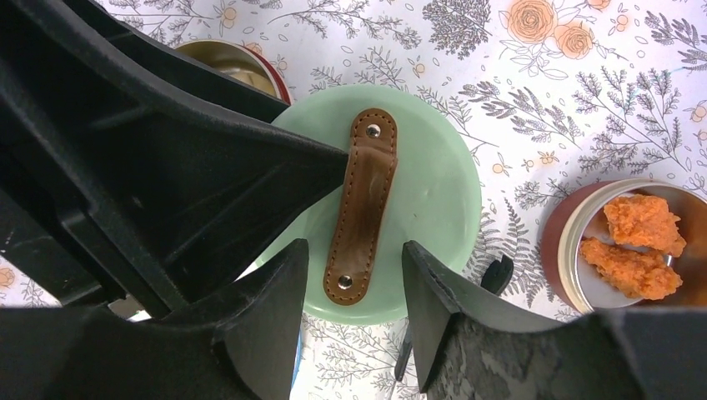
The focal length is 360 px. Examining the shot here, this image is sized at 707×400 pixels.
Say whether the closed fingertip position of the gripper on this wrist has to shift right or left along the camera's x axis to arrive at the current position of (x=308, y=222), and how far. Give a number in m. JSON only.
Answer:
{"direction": "left", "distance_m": 0.019}

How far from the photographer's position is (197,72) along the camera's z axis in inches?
5.48

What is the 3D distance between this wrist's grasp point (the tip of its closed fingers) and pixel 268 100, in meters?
0.077

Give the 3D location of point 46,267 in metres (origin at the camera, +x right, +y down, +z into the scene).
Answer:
(-0.077, 0.016, 0.088)

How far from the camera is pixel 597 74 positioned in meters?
0.299

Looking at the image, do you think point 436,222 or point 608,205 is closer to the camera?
point 436,222

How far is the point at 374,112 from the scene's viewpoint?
5.73 inches

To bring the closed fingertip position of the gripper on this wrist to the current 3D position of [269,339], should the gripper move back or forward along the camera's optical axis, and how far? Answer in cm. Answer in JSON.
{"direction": "back", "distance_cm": 6.2}

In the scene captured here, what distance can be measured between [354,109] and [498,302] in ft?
0.315

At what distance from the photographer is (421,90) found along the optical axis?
0.999 ft

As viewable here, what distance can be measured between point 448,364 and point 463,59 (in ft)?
0.928

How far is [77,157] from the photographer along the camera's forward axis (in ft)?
0.236

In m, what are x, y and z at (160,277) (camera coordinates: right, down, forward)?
(-0.053, 0.020, 0.096)

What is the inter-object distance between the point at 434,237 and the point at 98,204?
11.5cm

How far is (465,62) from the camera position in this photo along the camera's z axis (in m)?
0.302

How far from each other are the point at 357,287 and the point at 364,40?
23.4cm

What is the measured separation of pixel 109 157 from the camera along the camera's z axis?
0.271 feet

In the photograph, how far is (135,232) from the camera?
0.086 metres

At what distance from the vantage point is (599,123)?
301 mm

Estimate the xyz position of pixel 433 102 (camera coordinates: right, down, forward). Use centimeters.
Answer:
(6.5, -8.6, 30.5)

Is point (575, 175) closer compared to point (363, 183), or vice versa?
point (363, 183)

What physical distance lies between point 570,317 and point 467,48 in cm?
24.8

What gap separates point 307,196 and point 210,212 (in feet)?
0.122

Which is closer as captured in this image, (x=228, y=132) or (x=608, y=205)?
(x=228, y=132)

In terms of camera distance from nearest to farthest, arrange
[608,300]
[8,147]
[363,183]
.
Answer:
[8,147], [363,183], [608,300]

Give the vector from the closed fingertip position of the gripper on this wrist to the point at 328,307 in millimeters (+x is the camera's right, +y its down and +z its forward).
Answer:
(-11, 25, 2)

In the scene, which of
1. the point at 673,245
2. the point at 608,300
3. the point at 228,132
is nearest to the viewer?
the point at 228,132
